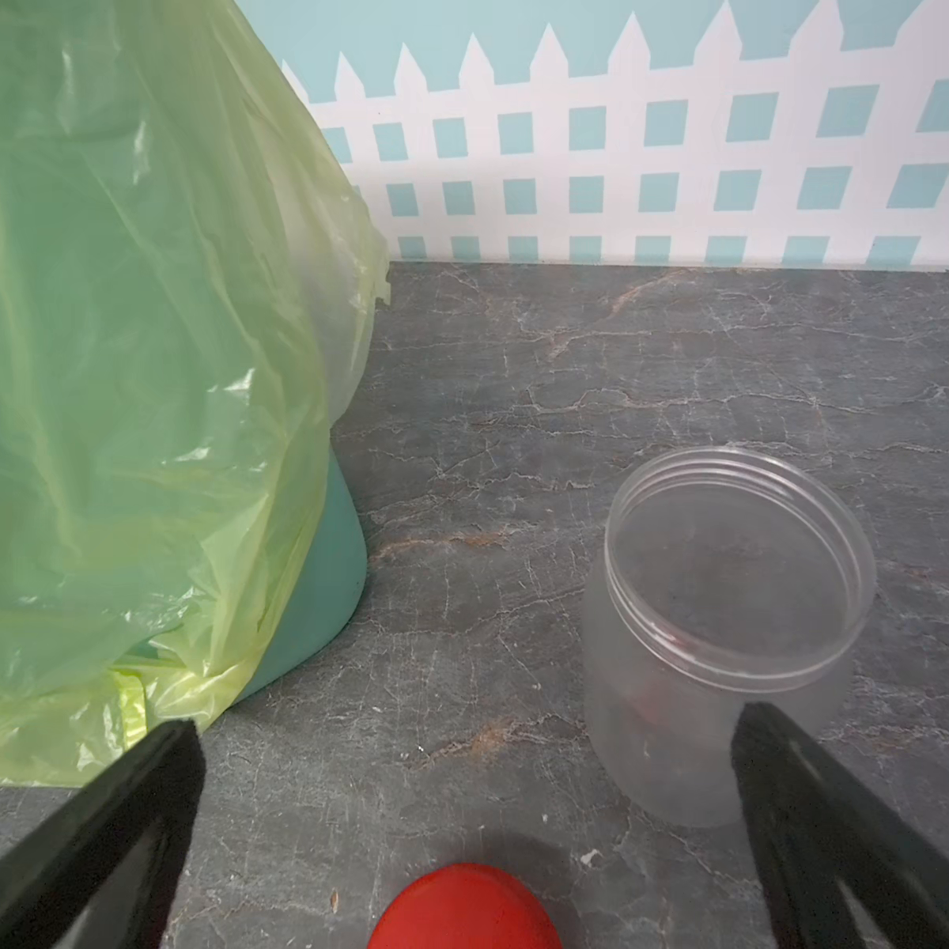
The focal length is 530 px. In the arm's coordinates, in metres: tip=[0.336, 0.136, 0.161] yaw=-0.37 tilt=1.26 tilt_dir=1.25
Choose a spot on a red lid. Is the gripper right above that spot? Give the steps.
Red lid: pixel (464, 903)
Where the gripper would land: (518, 894)
Offset right in the image: about -0.017 m
Offset up in the image: about -0.002 m
Image right, in the arm's axes = (cos(yaw), sin(yaw)) = (cos(-0.37), sin(-0.37)) = (0.932, -0.362)
Image up, in the arm's axes = (-sin(yaw), cos(yaw)) = (0.362, 0.932)
Move = offset right * image right + offset up * image up = -0.017 * (0.932, -0.362) + (-0.002) * (0.362, 0.932) = (-0.017, 0.004) m
New position = tip + move = (0.336, 0.136) + (-0.017, 0.004) = (0.319, 0.140) m
Length of the move = sqrt((-0.017)^2 + 0.004^2) = 0.017 m
Lined up (within 0.02 m)? 0.017 < 0.02, so yes
